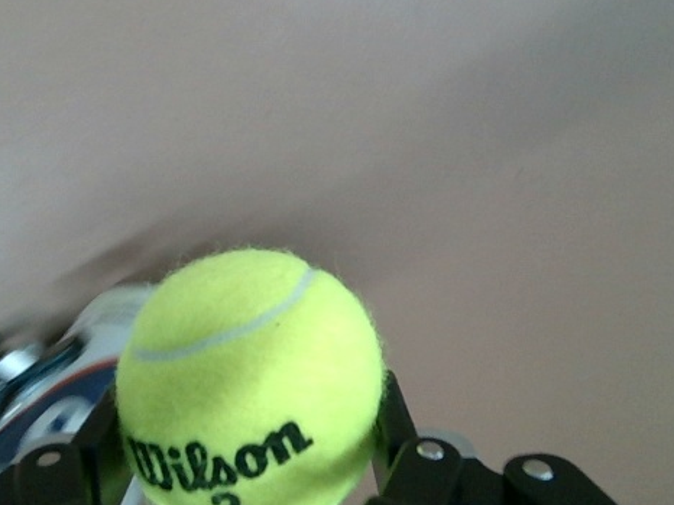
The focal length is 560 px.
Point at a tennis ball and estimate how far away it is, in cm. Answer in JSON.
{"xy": [250, 368], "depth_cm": 11.5}
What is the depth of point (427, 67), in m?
0.375
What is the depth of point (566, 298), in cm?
41.3
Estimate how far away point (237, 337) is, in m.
0.118
